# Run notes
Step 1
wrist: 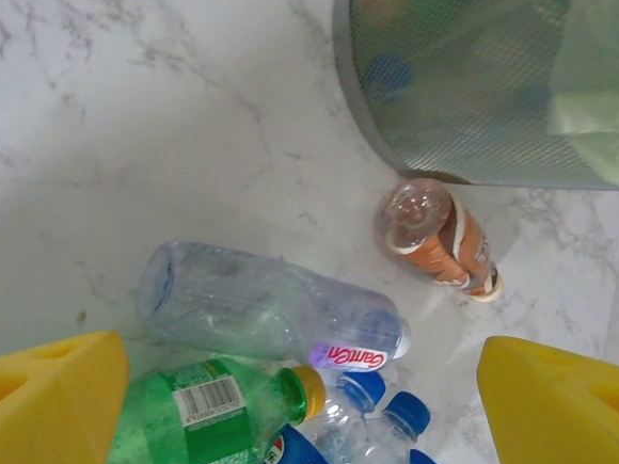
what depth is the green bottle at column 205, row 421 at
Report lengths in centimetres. approx. 18.5 cm
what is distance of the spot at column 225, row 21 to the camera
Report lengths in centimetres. approx. 23.8 cm
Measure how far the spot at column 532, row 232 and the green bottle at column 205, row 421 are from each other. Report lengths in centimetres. approx. 44.2 cm
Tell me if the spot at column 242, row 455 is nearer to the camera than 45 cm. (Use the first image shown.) yes
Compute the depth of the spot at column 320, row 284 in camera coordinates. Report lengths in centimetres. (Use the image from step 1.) approx. 23.9 cm
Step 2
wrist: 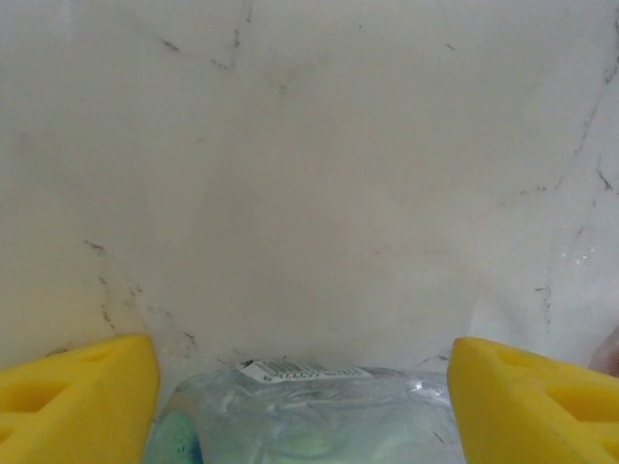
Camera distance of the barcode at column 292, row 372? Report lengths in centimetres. approx. 11.0 cm
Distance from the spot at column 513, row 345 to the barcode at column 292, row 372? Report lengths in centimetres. approx. 9.1 cm
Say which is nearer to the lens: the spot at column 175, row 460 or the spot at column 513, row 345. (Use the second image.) the spot at column 175, row 460
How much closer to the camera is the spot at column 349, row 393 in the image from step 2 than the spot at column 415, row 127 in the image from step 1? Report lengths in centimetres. 15.5 cm
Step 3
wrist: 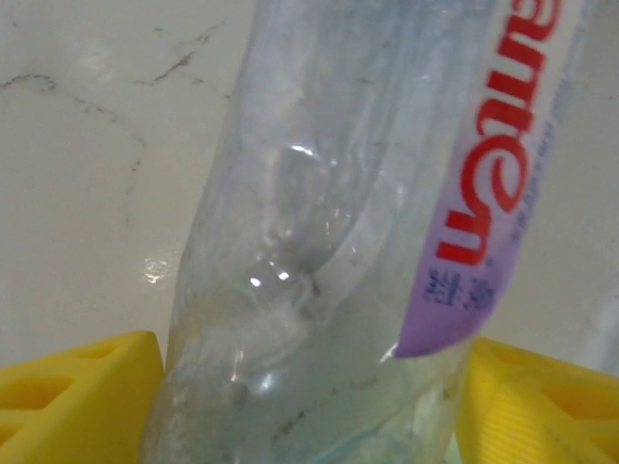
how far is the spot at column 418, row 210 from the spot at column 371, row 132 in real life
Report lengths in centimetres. approx. 2.3 cm
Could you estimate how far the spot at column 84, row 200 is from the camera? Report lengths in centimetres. approx. 11.1 cm
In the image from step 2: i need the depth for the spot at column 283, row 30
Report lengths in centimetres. approx. 7.1 cm
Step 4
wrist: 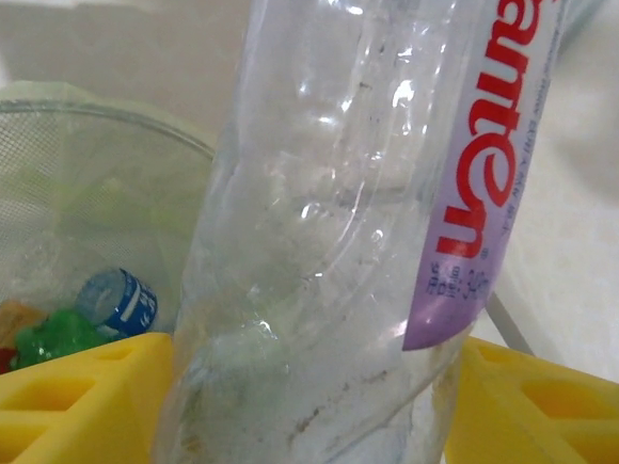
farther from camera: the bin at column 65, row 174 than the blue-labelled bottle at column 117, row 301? no
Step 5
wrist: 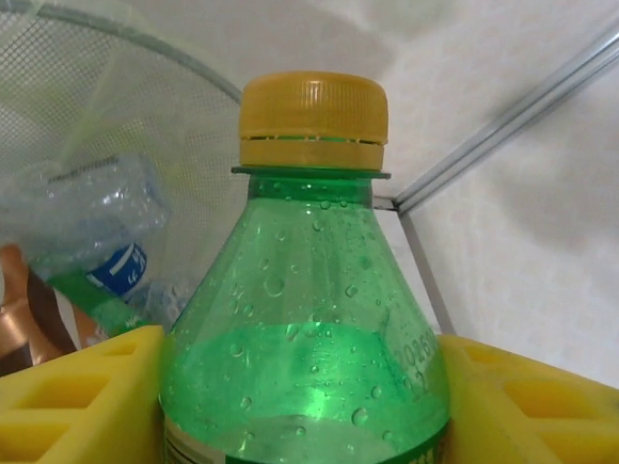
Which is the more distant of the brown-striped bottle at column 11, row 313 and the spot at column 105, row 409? the brown-striped bottle at column 11, row 313
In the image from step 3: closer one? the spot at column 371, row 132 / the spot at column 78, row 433 the spot at column 78, row 433
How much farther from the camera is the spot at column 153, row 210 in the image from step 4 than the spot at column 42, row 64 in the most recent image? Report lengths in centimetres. 9.7 cm
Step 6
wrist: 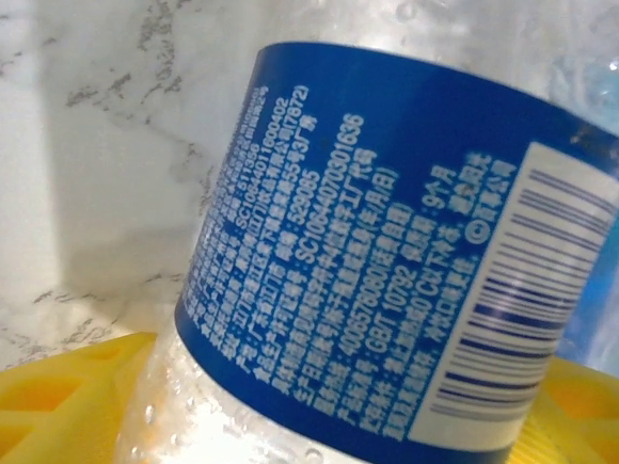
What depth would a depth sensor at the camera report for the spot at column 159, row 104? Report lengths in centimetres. approx. 8.0 cm
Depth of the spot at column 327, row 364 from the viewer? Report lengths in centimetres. approx. 4.9 cm
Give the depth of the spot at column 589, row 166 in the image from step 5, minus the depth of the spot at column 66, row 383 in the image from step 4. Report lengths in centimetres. 51.9 cm
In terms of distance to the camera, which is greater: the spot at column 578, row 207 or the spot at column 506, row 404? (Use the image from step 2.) the spot at column 578, row 207
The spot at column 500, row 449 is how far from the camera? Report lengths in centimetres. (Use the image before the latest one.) approx. 6.2 cm
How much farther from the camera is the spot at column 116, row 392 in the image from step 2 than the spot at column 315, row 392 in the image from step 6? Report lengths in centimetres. 2.7 cm
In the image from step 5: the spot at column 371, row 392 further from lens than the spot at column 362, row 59 no
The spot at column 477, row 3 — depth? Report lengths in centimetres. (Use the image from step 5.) approx. 45.0 cm
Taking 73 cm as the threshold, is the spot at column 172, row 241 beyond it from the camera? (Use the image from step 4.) no
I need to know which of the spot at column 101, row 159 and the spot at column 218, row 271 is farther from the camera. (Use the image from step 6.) the spot at column 101, row 159
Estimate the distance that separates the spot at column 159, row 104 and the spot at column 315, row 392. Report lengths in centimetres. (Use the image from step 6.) approx. 6.1 cm
